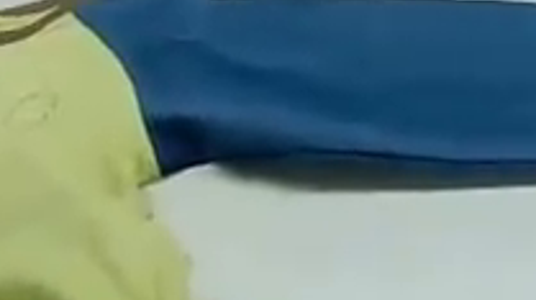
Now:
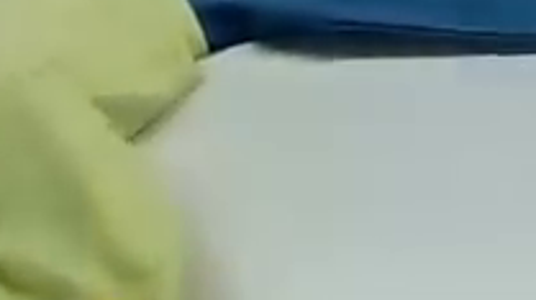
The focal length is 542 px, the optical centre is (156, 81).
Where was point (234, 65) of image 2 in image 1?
[191, 189]
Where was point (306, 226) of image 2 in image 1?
out of view
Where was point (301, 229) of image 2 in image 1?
out of view
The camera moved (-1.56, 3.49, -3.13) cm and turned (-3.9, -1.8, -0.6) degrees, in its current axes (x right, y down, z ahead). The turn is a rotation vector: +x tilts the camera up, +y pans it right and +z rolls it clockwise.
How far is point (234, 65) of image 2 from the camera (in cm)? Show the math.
Same point in image 1: (191, 189)
Lens distortion: small
Corrected for the turn = (191, 189) rotated by (3.9, 1.8, 0.6) degrees = (207, 152)
Shift in y = 152 − 65 = 87 px
Pixels from centre = 152 − 81 = 71 px
Depth = (focal length × move down − pixels from centre × move ahead) ÷ shift = (542 × 3.49 − 71 × (-3.13)) ÷ 87 = (1891.58 − (-222.23)) ÷ 87 = 2113.81 ÷ 87 = 24.3 cm
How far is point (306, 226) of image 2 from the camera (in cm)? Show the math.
Same point in image 1: out of view, so can't triangulate
Depth by eye ≈ 16.6 cm
